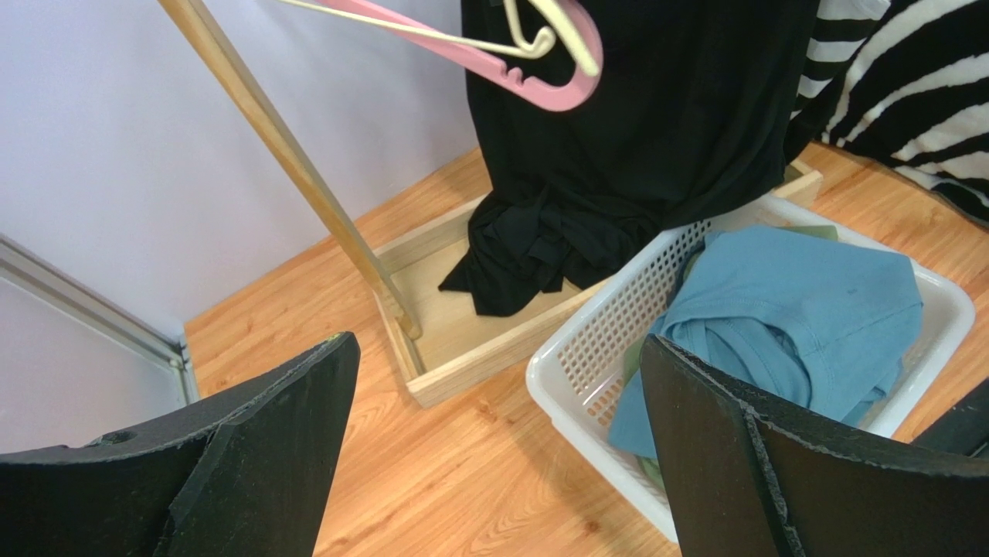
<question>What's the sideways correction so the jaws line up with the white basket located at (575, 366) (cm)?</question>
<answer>Close to 7.8 cm to the right.</answer>
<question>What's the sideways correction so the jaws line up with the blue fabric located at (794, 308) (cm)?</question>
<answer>Close to 25.5 cm to the right.</answer>
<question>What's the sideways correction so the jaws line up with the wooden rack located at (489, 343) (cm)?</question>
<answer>Close to 1.6 cm to the left.</answer>
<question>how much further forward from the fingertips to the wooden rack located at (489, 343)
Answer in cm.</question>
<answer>The wooden rack located at (489, 343) is 24.1 cm ahead.</answer>
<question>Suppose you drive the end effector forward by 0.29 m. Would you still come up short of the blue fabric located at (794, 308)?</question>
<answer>Nope</answer>
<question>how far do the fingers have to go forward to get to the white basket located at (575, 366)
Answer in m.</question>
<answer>Roughly 0.197 m.</answer>
